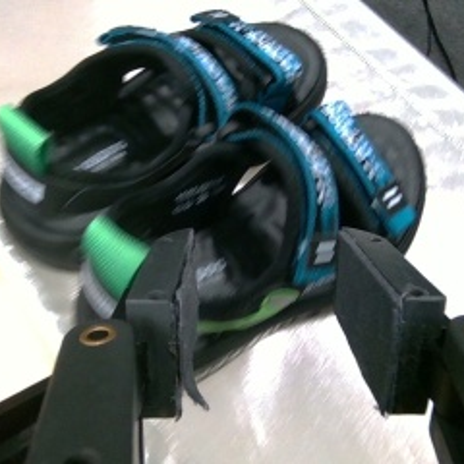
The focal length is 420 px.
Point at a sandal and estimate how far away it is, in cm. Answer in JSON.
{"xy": [109, 128], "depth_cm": 21.4}
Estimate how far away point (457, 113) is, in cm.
24.2
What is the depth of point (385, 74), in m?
0.252
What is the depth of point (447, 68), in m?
1.247
